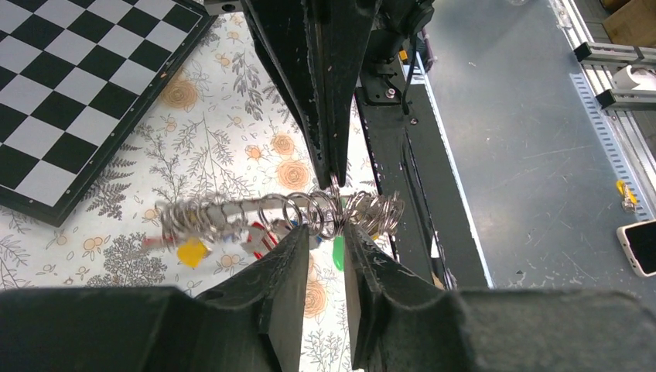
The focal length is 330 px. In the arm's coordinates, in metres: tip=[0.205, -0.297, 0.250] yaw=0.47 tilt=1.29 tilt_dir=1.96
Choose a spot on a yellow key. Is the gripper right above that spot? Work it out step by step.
Yellow key: at (192, 251)
Spot straight below the gripper: (271, 289)
Gap right in the picture ≈ -0.085 m
Gap up in the picture ≈ 0.035 m
Picture right, in the arm's axes = (cos(yaw), sin(yaw)) = (cos(0.47), sin(0.47)) = (0.892, 0.453)
Picture up, in the arm's axes = (-sin(yaw), cos(yaw)) = (-0.453, 0.892)
Move = gap right · picture right + gap up · picture up = -0.085 · (0.892, 0.453) + 0.035 · (-0.453, 0.892) = (-0.092, -0.007) m
New position = tip + move = (0.205, -0.297) + (-0.092, -0.007) = (0.113, -0.304) m
Length of the move = √((-0.092)² + (-0.007)²) = 0.092 m
Lined up (within 0.02 m)? 0.092 ≥ 0.02, so no
